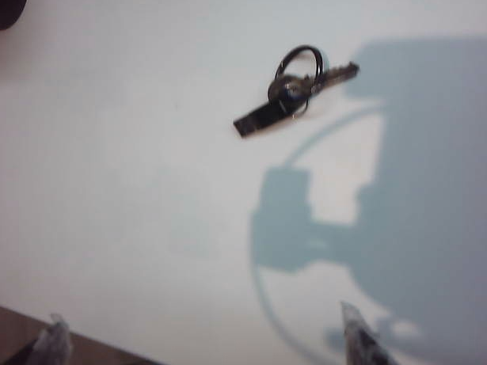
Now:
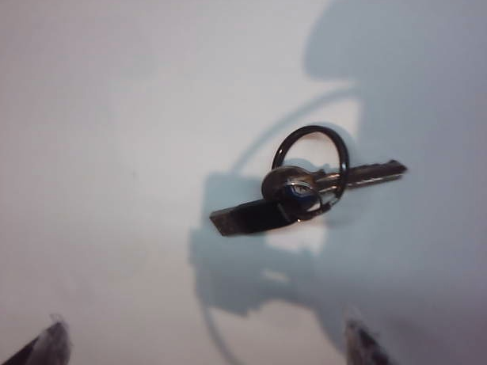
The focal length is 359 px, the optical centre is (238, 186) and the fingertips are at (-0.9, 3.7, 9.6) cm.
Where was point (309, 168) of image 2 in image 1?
[298, 76]
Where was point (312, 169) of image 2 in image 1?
[300, 76]
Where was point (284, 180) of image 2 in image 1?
[283, 84]
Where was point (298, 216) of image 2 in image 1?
[292, 106]
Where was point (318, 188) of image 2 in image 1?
[305, 88]
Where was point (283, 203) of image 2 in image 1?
[282, 100]
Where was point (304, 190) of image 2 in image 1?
[296, 91]
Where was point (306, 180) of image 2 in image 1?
[296, 83]
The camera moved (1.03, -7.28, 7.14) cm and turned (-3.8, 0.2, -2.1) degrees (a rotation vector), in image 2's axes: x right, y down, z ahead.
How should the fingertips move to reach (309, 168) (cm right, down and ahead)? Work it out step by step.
Same point in image 1: (298, 76)
Lens distortion: small
Corrected for the turn = (298, 76) rotated by (3.8, -0.2, 2.1) degrees = (303, 52)
Disparity in y = 52 - 168 = -116 px
Pixels from centre = 52 - 186 = -134 px
Depth = (focal length · move down - pixels from centre · move ahead) / disparity = (359 · (-7.28) - (-134) · 7.14) / (-116) = (-2613.52 - (-956.76)) / (-116) = -1656.76 / (-116) = 14.3 cm
Right of the camera = (x - centre x) · depth / focal length = (309 - 238) · 14.3 / 359 = 2.8 cm
Down from the camera = (y - centre y) · depth / focal length = (168 - 186) · 14.3 / 359 = -0.7 cm
From the fingertips = (right, down, depth) - fingertips = (2.8, -0.7, 14.3) - (-0.9, 3.7, 9.6) = (3.7, -4.4, 4.7) cm
Between the fingers? no
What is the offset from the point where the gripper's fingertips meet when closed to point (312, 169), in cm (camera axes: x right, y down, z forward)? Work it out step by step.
Same point in image 1: (300, 76)
Lens distortion: small
Corrected for the turn = (300, 76) rotated by (3.8, -0.2, 2.1) degrees = (305, 52)
Disparity in y = 52 - 169 = -117 px
Pixels from centre = 52 - 186 = -134 px
Depth = (focal length · move down - pixels from centre · move ahead) / disparity = (359 · (-7.28) - (-134) · 7.14) / (-117) = (-2613.52 - (-956.76)) / (-117) = -1656.76 / (-117) = 14.2 cm
Right of the camera = (x - centre x) · depth / focal length = (312 - 238) · 14.2 / 359 = 2.9 cm
Down from the camera = (y - centre y) · depth / focal length = (169 - 186) · 14.2 / 359 = -0.7 cm
From the fingertips = (right, down, depth) - fingertips = (2.9, -0.7, 14.2) - (-0.9, 3.7, 9.6) = (3.8, -4.4, 4.6) cm
Between the fingers? no
